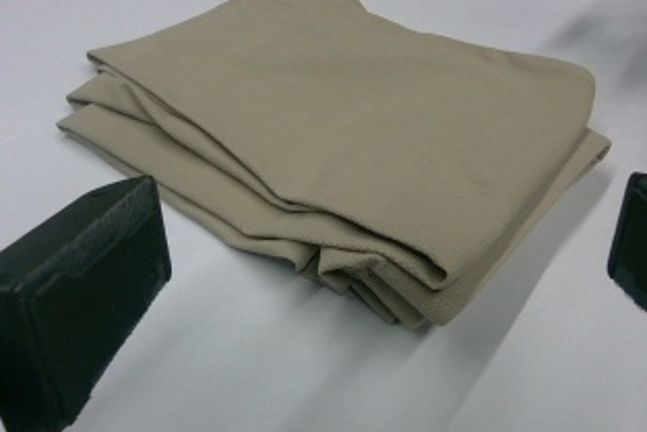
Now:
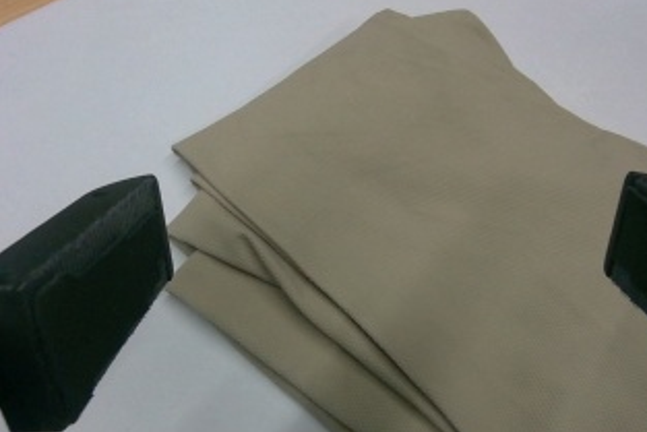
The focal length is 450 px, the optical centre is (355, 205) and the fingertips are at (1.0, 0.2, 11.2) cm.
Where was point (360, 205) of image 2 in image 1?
[228, 77]
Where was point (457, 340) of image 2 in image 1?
[289, 144]
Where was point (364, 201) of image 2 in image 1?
[232, 75]
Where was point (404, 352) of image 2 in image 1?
[242, 149]
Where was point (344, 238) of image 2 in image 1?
[210, 93]
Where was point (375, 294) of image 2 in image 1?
[227, 120]
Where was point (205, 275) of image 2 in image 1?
[93, 116]
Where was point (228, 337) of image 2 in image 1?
[102, 149]
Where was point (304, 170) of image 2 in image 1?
[190, 61]
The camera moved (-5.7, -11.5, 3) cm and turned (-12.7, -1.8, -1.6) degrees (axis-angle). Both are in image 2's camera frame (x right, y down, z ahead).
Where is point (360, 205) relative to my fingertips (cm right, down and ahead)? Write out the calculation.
Match in image 1: (228, 77)
Lens distortion: small
With the camera's turn undone = (228, 77) rotated by (12.7, 1.8, 1.6) degrees = (237, -42)
Shift in y = -42 − 205 = -247 px
Pixels from centre = -42 − 205 = -247 px
Depth = (focal length × move down − pixels from centre × move ahead) ÷ shift = (450 × (-11.5) − (-247) × 3) ÷ (-247) = (-5175 − (-741)) ÷ (-247) = -4434 ÷ (-247) = 18.0 cm
Right of the camera = (x − centre x) × depth ÷ focal length = (360 − 355) × 18.0 ÷ 450 = 0.2 cm
Down from the camera = (y − centre y) × depth ÷ focal length = (205 − 205) × 18.0 ÷ 450 = 0.0 cm
From the fingertips = (right, down, depth) − fingertips = (0.2, 0.0, 18.0) − (1.0, 0.2, 11.2) = (-0.8, -0.2, 6.8) cm
Between the fingers? no
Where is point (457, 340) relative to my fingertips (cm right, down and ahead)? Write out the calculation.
Match in image 1: (289, 144)
Lens distortion: small
With the camera's turn undone = (289, 144) rotated by (12.7, 1.8, 1.6) degrees = (303, 36)
Shift in y = 36 − 340 = -304 px
Pixels from centre = 36 − 205 = -169 px
Depth = (focal length × move down − pixels from centre × move ahead) ÷ shift = (450 × (-11.5) − (-169) × 3) ÷ (-304) = (-5175 − (-507)) ÷ (-304) = -4668 ÷ (-304) = 15.4 cm
Right of the camera = (x − centre x) × depth ÷ focal length = (457 − 355) × 15.4 ÷ 450 = 3.5 cm
Down from the camera = (y − centre y) × depth ÷ focal length = (340 − 205) × 15.4 ÷ 450 = 4.6 cm
From the fingertips = (right, down, depth) − fingertips = (3.5, 4.6, 15.4) − (1.0, 0.2, 11.2) = (2.5, 4.4, 4.2) cm
Between the fingers? no
